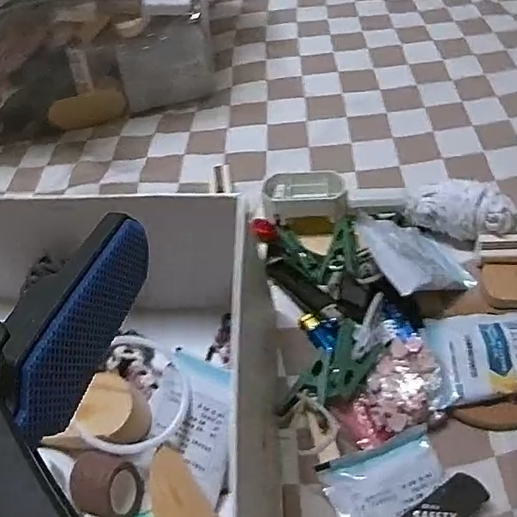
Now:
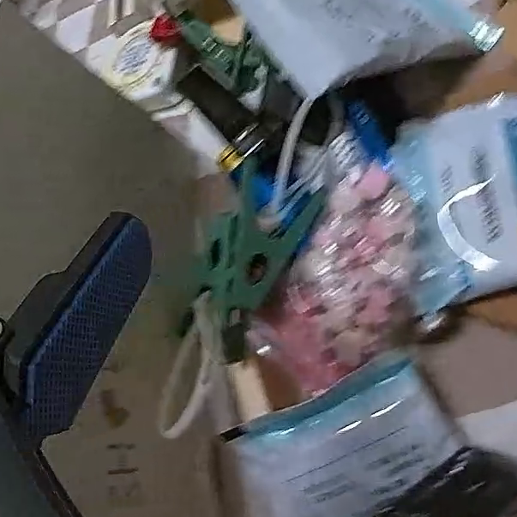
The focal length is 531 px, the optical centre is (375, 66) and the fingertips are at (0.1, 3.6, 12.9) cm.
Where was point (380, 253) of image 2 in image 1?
[420, 376]
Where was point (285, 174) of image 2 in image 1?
[363, 333]
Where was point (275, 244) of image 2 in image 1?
[358, 367]
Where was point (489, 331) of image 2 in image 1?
[462, 426]
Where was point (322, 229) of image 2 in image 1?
[383, 362]
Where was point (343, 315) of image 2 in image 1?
[395, 405]
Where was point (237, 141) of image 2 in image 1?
[321, 311]
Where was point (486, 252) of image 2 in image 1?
[470, 382]
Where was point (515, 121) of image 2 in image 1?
[486, 325]
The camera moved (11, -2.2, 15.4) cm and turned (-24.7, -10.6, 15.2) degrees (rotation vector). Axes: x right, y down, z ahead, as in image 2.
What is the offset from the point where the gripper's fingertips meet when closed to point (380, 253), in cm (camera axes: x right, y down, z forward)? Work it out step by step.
In image 1: (420, 376)
Lens distortion: too large to triangulate
Estimated depth ≈ 15.5 cm
Right of the camera ≈ 0.2 cm
Down from the camera ≈ 5.7 cm
Offset = (right, down, depth) - fingertips = (0.2, 5.7, 15.5) - (0.1, 3.6, 12.9) = (0.1, 2.1, 2.6) cm
Is that point where the fingertips would close? no
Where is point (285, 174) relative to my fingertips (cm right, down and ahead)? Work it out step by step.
In image 1: (363, 333)
Lens distortion: significant, but it mostly cancels in the depth
Without the rotation = (363, 333) rotated by (24.7, 10.6, -15.2) degrees = (494, 71)
Disparity in x = 494 - 285 = 209 px
Pixels from centre = 494 - 375 = 119 px
Depth = (focal length · move right - pixels from centre · move ahead) / disparity = (531 · 11 - 119 · 15.4) / 209 = (5841 - 1832.6) / 209 = 4008.4 / 209 = 19.2 cm
Right of the camera = (x - centre x) · depth / focal length = (285 - 375) · 19.2 / 531 = -3.3 cm
Down from the camera = (y - centre y) · depth / focal length = (174 - 66) · 19.2 / 531 = 3.9 cm
Offset = (right, down, depth) - fingertips = (-3.3, 3.9, 19.2) - (0.1, 3.6, 12.9) = (-3.4, 0.3, 6.3) cm
Is that point where the fingertips would close? no
